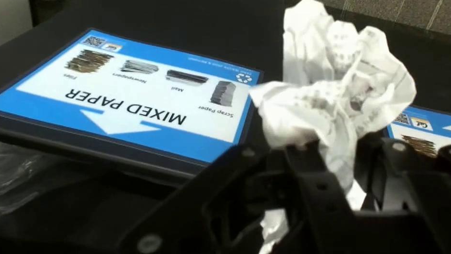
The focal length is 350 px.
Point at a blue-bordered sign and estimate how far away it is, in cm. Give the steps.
Location: (155, 97)
Edges: (35, 69), (246, 118)
Apparent size = sqrt((246 - 35)^2 + (118 - 69)^2) = 217 px
Real size: about 28.4 cm
Distance = focal length * real size / apparent size = 350 * 28.4 / 217 = 45.8 cm
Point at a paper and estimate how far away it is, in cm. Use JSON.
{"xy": [305, 100], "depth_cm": 14.0}
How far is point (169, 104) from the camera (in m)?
0.45
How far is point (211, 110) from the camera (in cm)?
45.6
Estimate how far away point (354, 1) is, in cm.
91.8
